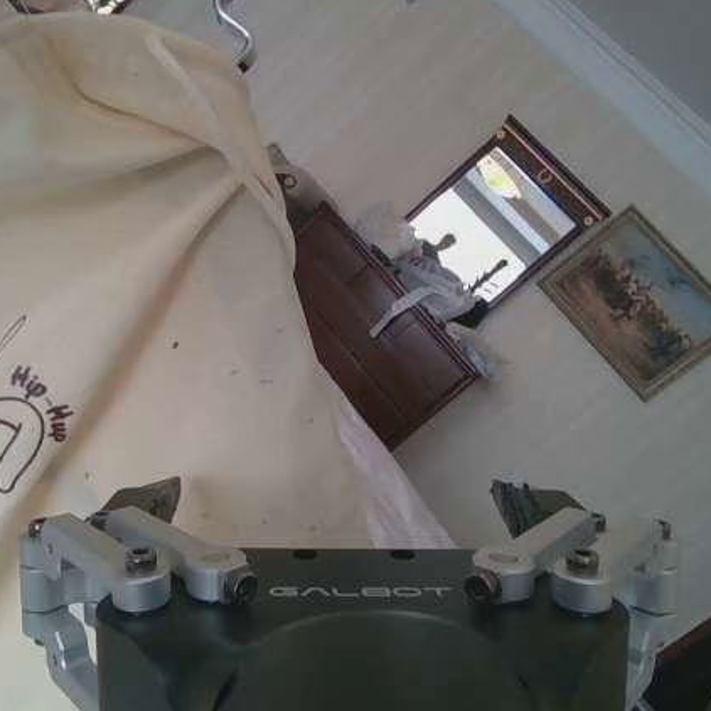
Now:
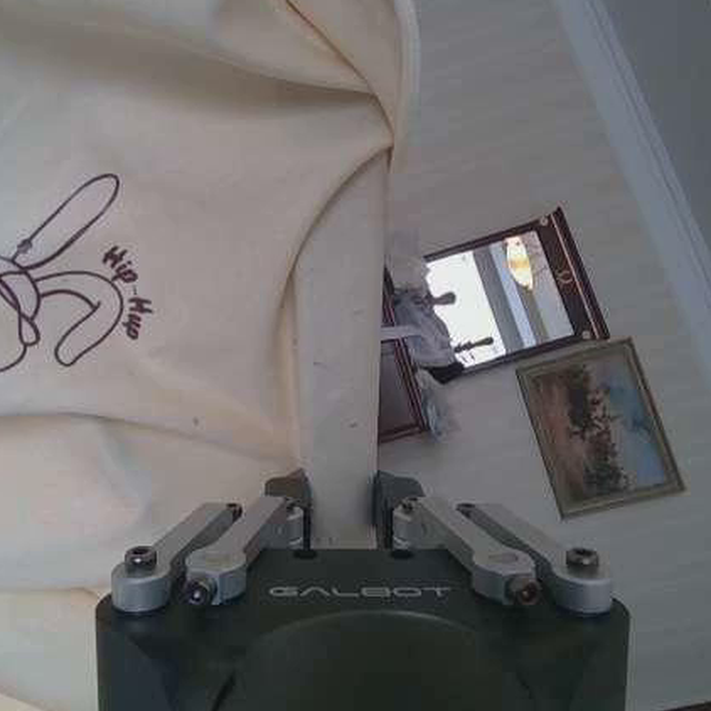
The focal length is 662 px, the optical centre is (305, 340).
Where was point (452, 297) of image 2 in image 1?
[451, 238]
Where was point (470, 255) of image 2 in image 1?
[451, 191]
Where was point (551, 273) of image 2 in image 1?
[530, 178]
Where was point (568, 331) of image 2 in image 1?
[571, 224]
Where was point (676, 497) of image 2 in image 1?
out of view
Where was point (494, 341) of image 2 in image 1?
[508, 261]
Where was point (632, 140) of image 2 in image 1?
[549, 20]
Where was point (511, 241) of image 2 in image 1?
[482, 163]
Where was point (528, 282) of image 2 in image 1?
[515, 193]
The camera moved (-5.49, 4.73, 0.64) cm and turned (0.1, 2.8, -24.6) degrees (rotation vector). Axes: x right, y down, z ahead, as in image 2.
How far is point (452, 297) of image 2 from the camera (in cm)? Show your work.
Match in image 1: (451, 238)
Lens distortion: small
Corrected for the turn = (451, 238) rotated by (-0.1, -2.8, 24.6) degrees = (447, 303)
Parallax in y = 303 − 297 = 6 px, too small to triangulate
Depth by eye ≈ 363.2 cm
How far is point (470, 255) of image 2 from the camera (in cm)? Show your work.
Match in image 1: (451, 191)
Lens distortion: small
Corrected for the turn = (451, 191) rotated by (-0.1, -2.8, 24.6) degrees = (466, 261)
Parallax in y = 261 − 255 = 6 px, too small to triangulate
Depth by eye ≈ 364.4 cm
